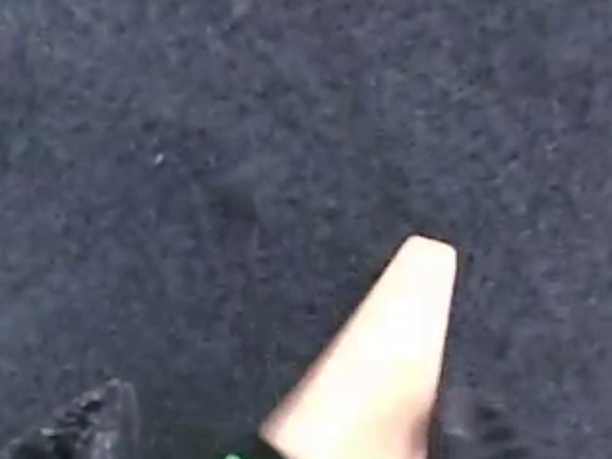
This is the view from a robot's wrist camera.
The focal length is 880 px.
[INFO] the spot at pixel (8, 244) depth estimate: 0.123 m
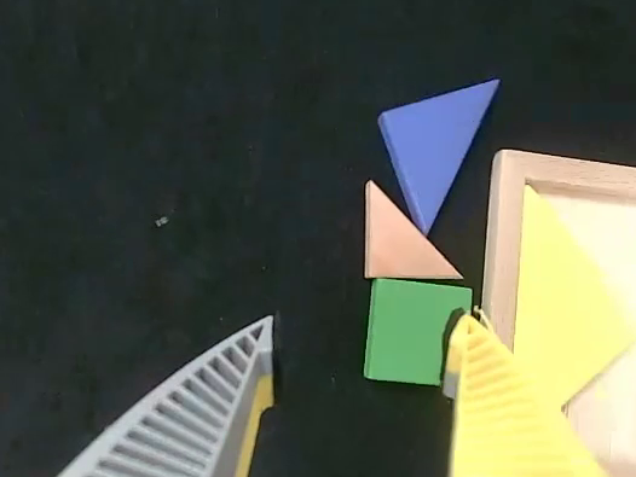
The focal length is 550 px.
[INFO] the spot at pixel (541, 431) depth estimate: 0.093 m
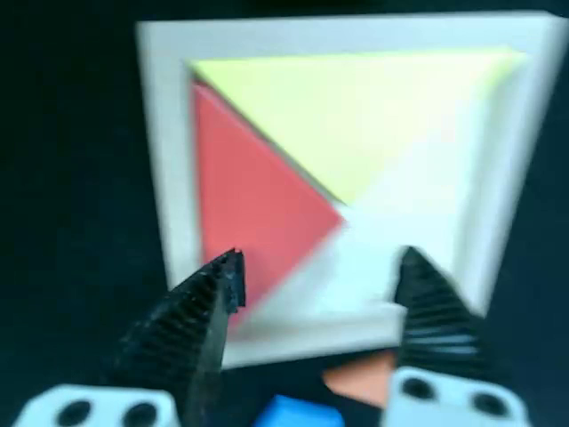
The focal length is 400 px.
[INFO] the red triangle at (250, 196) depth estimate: 0.133 m
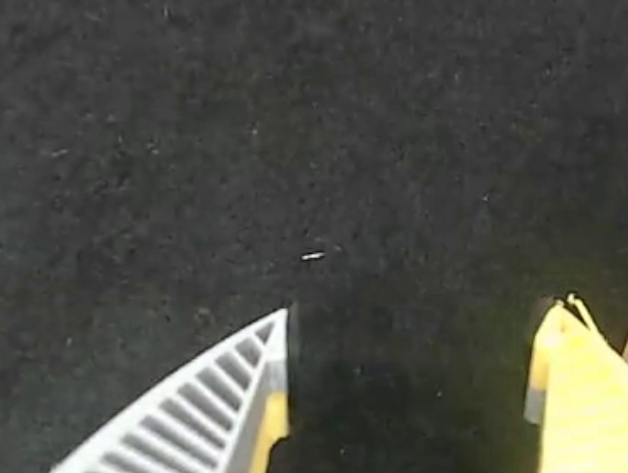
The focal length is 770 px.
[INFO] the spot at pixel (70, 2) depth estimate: 0.152 m
